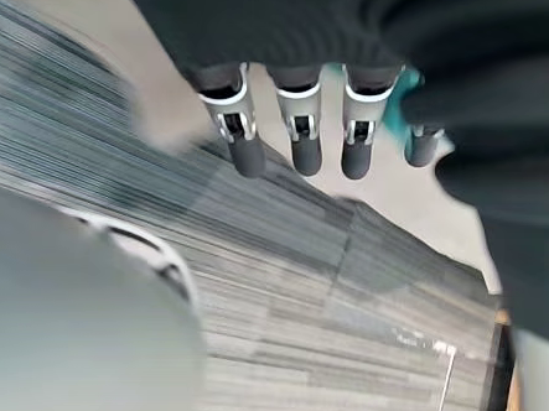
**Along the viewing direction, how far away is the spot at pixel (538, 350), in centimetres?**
That's 7.3cm.

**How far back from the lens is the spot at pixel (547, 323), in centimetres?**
6.8cm, roughly.

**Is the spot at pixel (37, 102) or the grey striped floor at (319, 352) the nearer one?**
The nearer one is the spot at pixel (37, 102).

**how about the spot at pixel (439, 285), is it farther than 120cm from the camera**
no

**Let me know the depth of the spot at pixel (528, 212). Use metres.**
About 0.058m.

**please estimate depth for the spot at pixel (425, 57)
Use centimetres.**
Close to 6.3cm.

